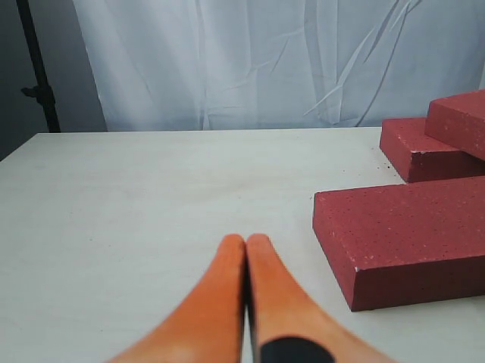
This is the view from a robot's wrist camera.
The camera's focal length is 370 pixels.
Operator: How far off is the brick at pixel column 403, row 245 from the hand's fingertips (cm)?
Robot: Close to 25.5 cm.
